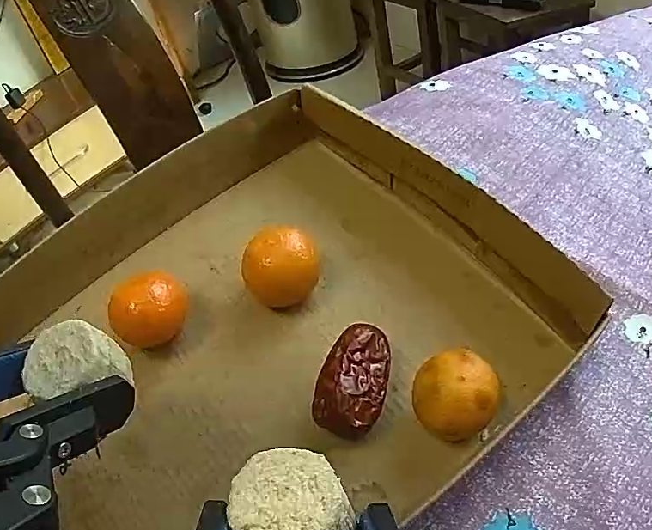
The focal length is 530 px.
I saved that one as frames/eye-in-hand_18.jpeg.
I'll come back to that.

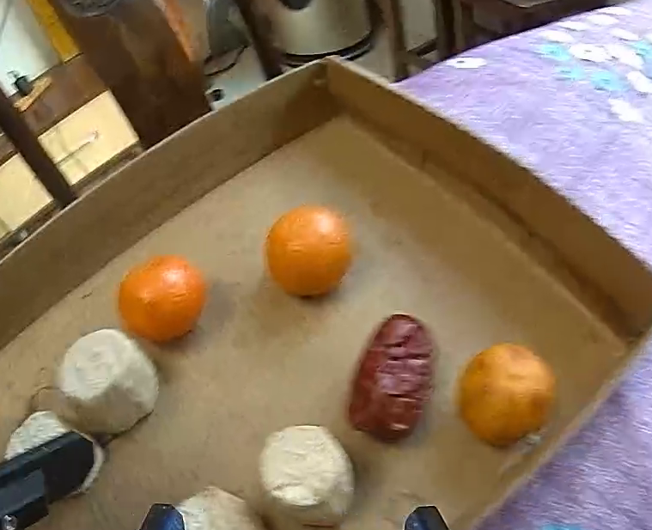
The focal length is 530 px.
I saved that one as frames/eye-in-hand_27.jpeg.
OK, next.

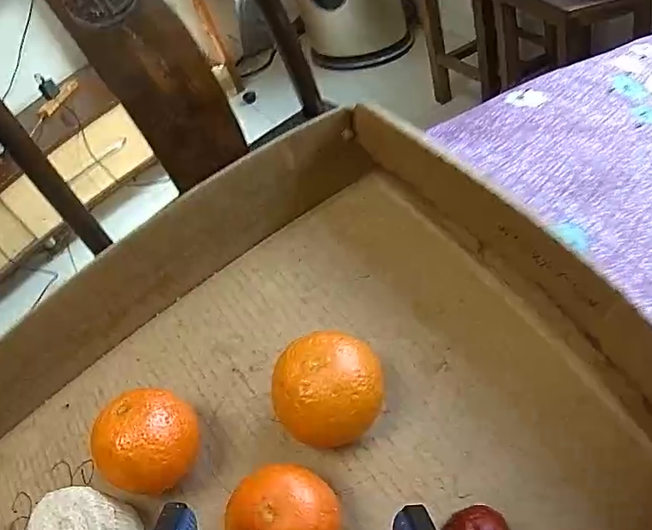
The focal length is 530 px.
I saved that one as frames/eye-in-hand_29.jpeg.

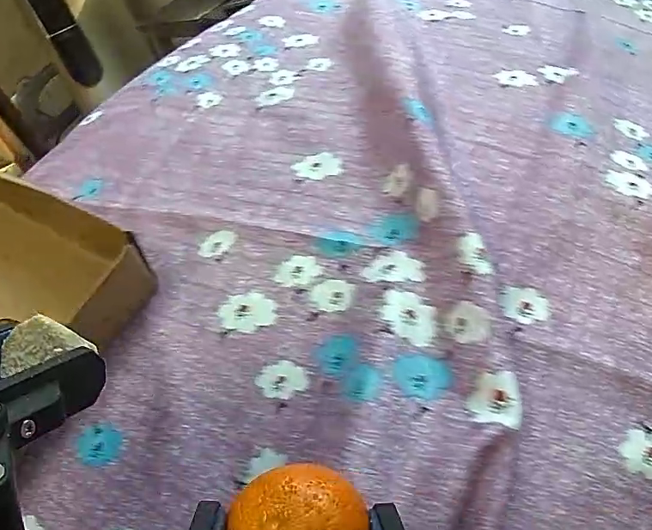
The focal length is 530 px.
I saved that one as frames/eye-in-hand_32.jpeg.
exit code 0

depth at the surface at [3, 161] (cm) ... 181.0
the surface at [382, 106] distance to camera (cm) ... 29.9
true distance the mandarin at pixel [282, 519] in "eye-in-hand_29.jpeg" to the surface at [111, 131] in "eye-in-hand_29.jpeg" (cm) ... 154.4
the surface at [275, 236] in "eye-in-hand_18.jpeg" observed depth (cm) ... 22.5
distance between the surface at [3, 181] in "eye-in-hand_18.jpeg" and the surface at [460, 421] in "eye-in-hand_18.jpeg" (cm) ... 160.6
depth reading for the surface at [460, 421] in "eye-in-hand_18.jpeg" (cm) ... 17.5
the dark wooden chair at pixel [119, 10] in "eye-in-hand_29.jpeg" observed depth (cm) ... 54.7
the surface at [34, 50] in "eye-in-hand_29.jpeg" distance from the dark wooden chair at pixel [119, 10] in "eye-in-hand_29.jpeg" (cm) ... 135.7
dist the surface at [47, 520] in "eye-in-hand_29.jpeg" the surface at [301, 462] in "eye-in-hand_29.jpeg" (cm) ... 8.6
